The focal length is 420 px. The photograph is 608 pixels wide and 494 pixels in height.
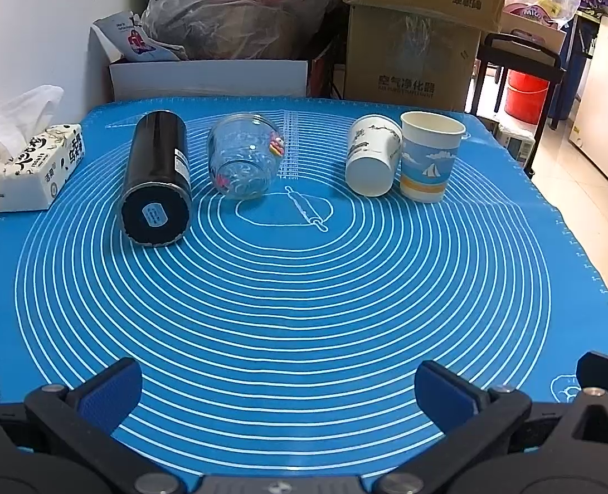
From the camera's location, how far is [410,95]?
73.5 cm

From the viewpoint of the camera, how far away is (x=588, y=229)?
1.308 metres

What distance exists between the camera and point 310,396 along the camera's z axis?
25.6 cm

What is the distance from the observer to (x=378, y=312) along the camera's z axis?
316 mm

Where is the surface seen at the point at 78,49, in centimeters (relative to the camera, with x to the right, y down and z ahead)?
(-37.5, -34.1, 57.1)

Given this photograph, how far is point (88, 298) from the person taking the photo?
1.009 feet

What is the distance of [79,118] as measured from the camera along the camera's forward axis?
616 mm

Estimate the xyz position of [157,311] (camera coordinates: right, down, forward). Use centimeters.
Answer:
(-11.2, 4.9, 30.3)

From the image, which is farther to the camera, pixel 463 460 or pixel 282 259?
pixel 282 259

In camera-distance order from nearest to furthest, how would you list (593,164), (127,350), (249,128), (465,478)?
(465,478), (127,350), (249,128), (593,164)

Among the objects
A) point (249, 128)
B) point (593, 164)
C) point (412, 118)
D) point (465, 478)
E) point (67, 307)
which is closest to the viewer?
point (465, 478)

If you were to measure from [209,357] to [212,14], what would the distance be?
0.630 meters

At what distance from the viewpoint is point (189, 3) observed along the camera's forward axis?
0.652 meters

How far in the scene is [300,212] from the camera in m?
0.416

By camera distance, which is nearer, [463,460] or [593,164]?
[463,460]

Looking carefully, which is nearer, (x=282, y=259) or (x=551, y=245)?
(x=282, y=259)

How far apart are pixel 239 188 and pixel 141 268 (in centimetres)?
12.7

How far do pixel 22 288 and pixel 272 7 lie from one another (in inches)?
24.18

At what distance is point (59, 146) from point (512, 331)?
506 mm

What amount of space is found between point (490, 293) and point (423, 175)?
0.146 m

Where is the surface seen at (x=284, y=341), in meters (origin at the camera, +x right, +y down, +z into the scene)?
(-0.014, 0.067, 0.290)

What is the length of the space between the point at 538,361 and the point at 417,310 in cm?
10.9

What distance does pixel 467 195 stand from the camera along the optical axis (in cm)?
46.7
